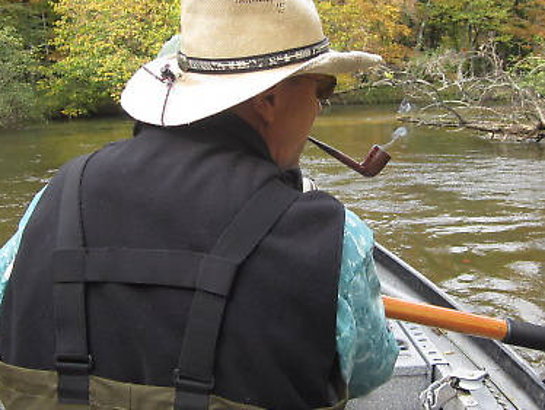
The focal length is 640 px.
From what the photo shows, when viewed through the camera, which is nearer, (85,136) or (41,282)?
(41,282)

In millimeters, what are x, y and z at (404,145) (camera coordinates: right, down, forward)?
(2873, -1302, 13852)

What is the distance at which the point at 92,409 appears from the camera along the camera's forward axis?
3.58 ft

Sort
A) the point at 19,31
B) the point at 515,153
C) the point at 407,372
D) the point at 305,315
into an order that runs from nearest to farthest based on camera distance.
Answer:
the point at 305,315
the point at 407,372
the point at 515,153
the point at 19,31

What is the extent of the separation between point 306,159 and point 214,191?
11271 mm

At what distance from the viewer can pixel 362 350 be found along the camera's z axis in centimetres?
118

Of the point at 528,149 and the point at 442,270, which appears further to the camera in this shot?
the point at 528,149

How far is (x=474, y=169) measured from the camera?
10.5m

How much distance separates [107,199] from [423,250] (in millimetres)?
5734

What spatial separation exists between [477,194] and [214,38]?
26.1ft

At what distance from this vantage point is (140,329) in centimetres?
105

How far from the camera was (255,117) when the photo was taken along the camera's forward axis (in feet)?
4.09

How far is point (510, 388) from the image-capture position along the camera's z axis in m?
2.21

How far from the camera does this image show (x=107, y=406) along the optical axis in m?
1.08

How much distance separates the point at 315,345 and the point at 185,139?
16.8 inches

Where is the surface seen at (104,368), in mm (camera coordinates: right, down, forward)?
(-271, 263, 1082)

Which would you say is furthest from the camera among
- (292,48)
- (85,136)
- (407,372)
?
(85,136)

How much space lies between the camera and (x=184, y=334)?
103 centimetres

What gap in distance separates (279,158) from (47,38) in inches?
915

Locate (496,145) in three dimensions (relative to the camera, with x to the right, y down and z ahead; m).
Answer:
(4.71, -1.26, 13.29)

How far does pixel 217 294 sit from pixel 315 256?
0.53 feet

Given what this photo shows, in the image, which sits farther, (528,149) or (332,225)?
(528,149)

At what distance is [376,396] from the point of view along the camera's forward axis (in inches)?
89.5
